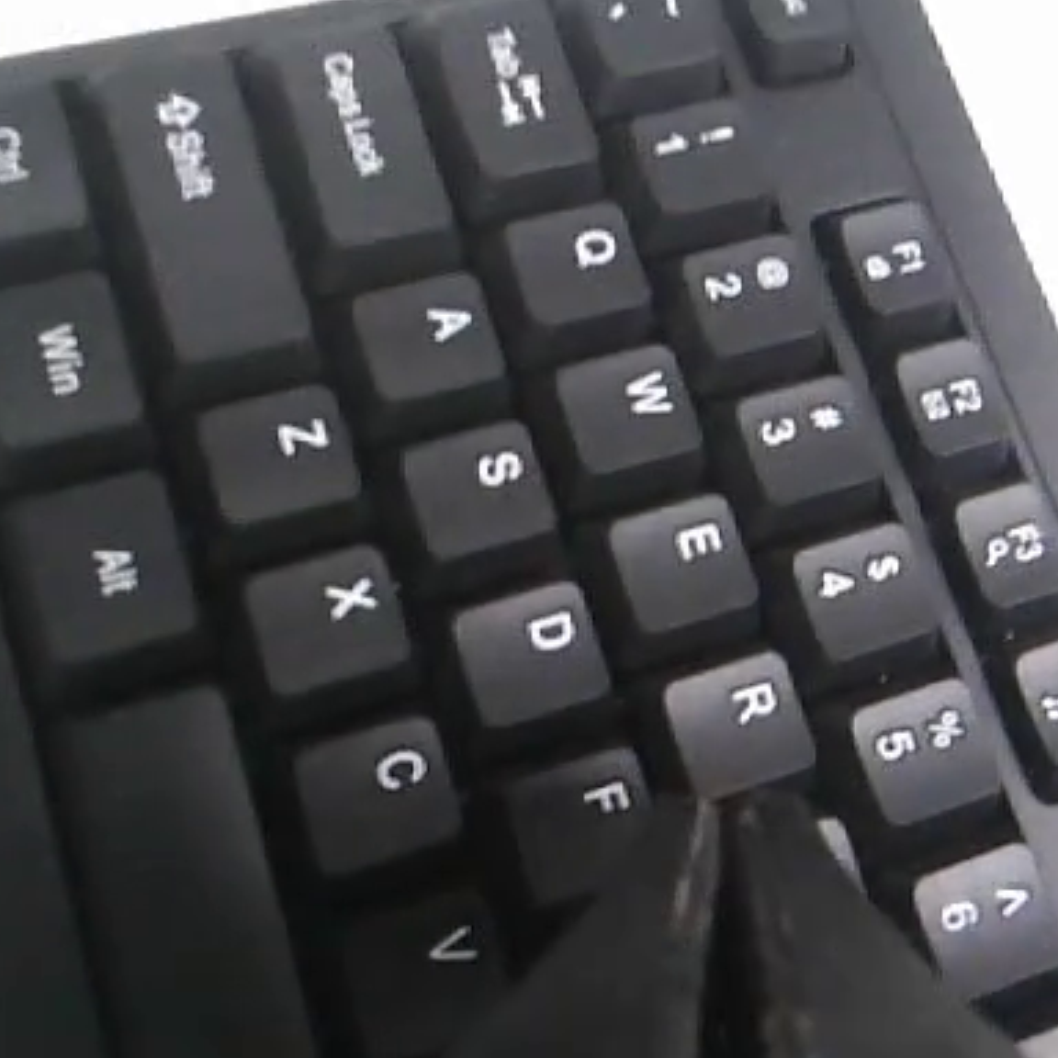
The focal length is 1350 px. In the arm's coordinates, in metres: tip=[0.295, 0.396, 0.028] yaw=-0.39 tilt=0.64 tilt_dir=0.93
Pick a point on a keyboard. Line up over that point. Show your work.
Keyboard: pixel (420, 431)
Going straight down, the gripper lands at: (678, 961)
Error right in the picture ≈ -0.030 m
Error up in the picture ≈ 0.056 m
Picture right, in the arm's axes = (cos(yaw), sin(yaw)) = (cos(-0.39), sin(-0.39)) = (0.925, -0.380)
Picture up, in the arm's axes = (-sin(yaw), cos(yaw)) = (0.380, 0.925)
Move = error right × picture right + error up × picture up = -0.030 × (0.925, -0.380) + 0.056 × (0.380, 0.925) = (-0.006, 0.063) m
Goal = tip + move = (0.295, 0.396) + (-0.006, 0.063) = (0.289, 0.459) m
Length of the move = √((-0.006)² + 0.063²) = 0.063 m
Lined up to begin with (within 0.02 m)? 0.063 ≥ 0.02, so no
